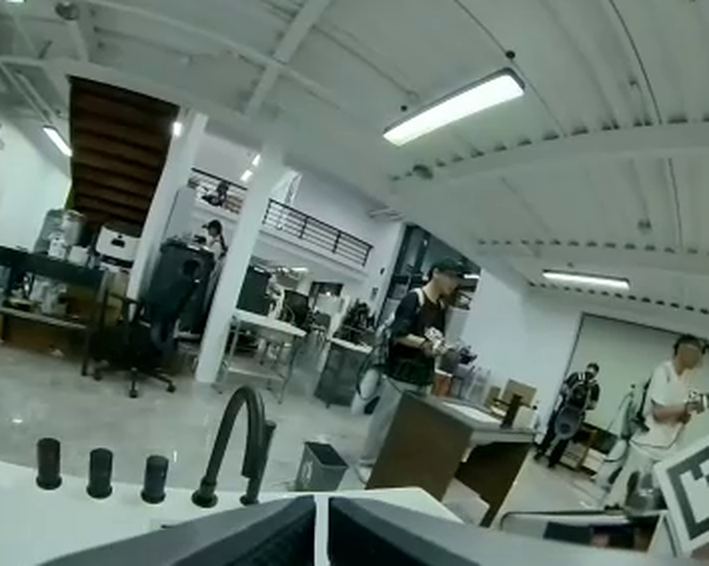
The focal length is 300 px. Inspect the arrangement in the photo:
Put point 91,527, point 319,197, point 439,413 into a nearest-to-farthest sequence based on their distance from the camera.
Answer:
1. point 91,527
2. point 439,413
3. point 319,197

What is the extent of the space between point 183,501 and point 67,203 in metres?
5.108

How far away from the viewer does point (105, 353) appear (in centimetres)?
221.1

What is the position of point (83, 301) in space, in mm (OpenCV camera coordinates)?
(-2523, 49, 2211)

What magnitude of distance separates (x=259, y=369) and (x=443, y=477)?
2313 mm

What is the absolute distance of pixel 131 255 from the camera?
305.4cm

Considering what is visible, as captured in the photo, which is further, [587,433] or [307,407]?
[587,433]

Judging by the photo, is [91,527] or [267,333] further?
[267,333]

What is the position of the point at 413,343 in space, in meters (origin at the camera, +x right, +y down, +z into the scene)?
(0.369, 0.362, 1.841)

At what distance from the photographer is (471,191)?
11.493ft

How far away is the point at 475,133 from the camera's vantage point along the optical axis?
100.81 inches

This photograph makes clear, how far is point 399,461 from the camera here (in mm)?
1406

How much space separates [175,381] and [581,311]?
5.791 metres

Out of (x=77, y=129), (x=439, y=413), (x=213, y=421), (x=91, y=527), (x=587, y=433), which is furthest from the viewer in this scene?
(x=587, y=433)

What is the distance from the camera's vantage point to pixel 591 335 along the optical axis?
14.115 feet

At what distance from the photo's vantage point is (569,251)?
12.132ft

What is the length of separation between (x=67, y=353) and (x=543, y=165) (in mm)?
4431

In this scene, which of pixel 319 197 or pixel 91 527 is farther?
pixel 319 197

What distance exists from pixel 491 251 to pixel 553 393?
2503 mm

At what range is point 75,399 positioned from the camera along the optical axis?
1419 mm

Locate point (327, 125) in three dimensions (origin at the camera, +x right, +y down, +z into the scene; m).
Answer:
(-0.249, -1.665, 3.108)

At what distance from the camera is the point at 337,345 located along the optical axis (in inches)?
143.96

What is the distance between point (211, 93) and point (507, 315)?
5481mm
